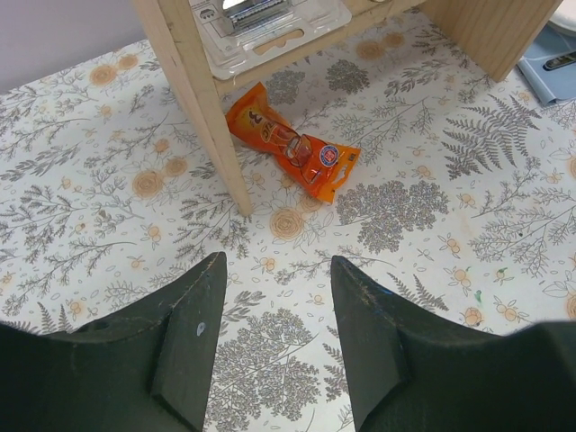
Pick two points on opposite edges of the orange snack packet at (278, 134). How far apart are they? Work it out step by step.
Actual size ≈ 16.3 cm
Edges: (234, 104), (345, 179)
Apparent size = √((345 - 234)² + (179 - 104)²) = 134 px
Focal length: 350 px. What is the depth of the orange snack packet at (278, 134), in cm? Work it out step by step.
Distance from the camera = focal length · actual size / apparent size = 350 · 16.3 / 134 = 42.6 cm
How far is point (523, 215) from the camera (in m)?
0.401
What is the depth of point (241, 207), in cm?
39.2
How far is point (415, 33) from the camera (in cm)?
50.9
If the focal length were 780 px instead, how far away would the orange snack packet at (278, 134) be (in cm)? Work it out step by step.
Distance from the camera = focal length · actual size / apparent size = 780 · 16.3 / 134 = 94.9 cm
